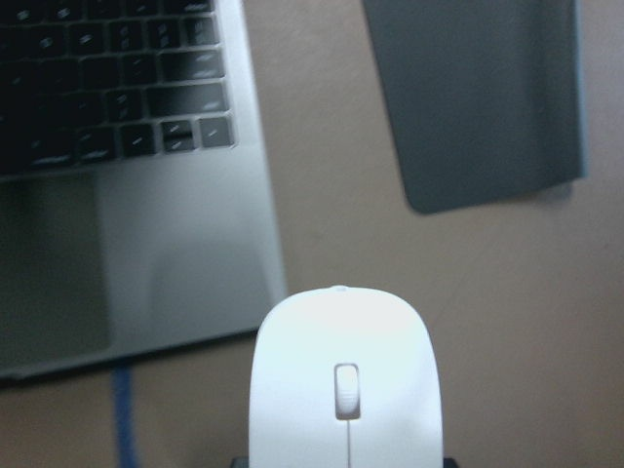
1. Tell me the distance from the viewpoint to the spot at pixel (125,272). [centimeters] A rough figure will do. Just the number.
22
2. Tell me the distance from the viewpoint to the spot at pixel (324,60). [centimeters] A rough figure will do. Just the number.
26
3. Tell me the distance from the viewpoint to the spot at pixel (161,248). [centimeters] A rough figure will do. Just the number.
22
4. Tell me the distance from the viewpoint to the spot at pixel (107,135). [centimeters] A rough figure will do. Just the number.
23
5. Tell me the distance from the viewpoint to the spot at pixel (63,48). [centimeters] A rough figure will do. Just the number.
23
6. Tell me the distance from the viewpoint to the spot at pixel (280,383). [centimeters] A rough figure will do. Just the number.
13
